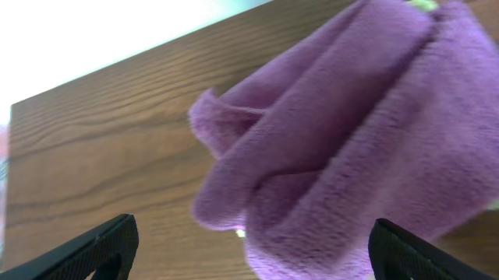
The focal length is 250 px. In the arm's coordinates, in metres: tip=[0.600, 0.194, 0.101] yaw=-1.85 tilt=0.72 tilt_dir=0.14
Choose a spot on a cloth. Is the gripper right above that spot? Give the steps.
Cloth: at (316, 158)
Going straight down, the gripper lands at: (268, 221)
Offset right in the picture ≈ 0.022 m
Offset up in the picture ≈ 0.031 m
Picture right, in the arm's axes = (cos(yaw), sin(yaw)) = (cos(-1.85), sin(-1.85)) = (-0.276, -0.961)
Picture up, in the arm's axes = (-sin(yaw), cos(yaw)) = (0.961, -0.276)
Move = offset right × picture right + offset up × picture up = 0.022 × (-0.276, -0.961) + 0.031 × (0.961, -0.276) = (0.024, -0.030) m
New position = tip + move = (0.600, 0.194) + (0.024, -0.030) = (0.624, 0.164) m
Length of the move = √(0.024² + (-0.030)²) = 0.038 m
Lined up (within 0.02 m)? 0.038 ≥ 0.02, so no
